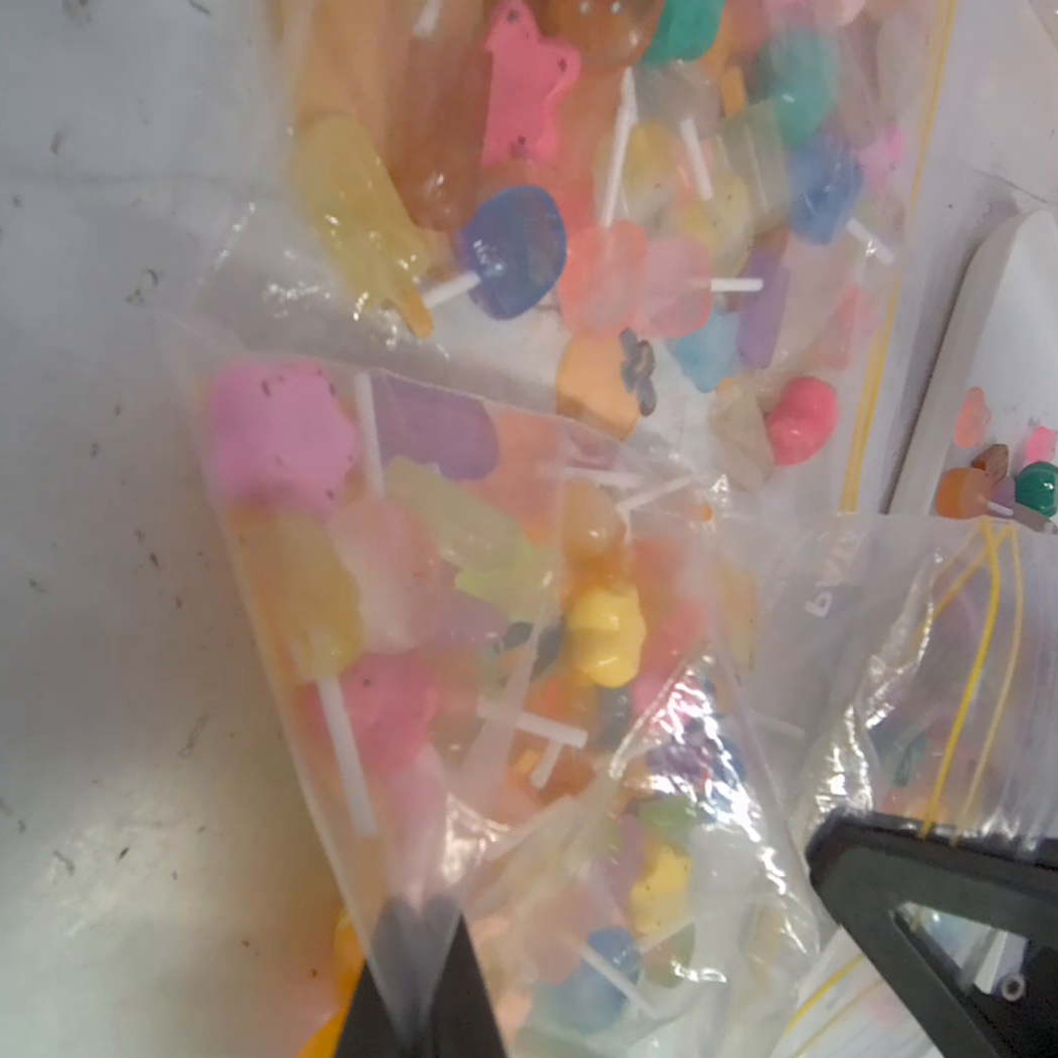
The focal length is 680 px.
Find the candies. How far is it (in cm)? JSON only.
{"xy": [601, 627], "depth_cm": 14.2}
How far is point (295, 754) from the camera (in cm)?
12.7
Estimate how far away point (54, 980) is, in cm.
11.0
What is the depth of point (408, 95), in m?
0.11
